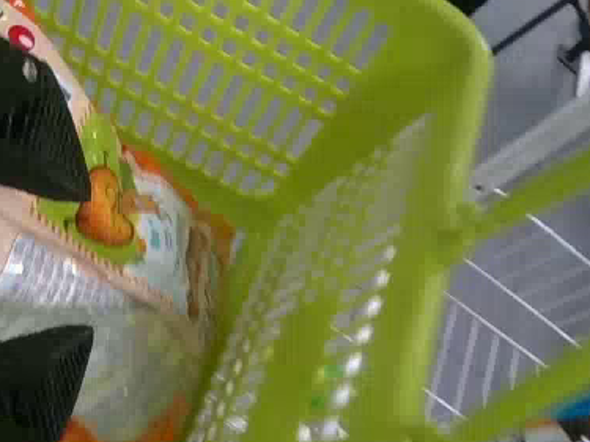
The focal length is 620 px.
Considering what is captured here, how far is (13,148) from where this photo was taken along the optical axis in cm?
13.7

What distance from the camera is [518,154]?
0.42 metres

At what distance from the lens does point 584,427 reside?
36.4 centimetres

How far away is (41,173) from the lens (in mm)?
146

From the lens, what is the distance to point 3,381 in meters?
0.13

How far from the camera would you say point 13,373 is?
13.4 cm
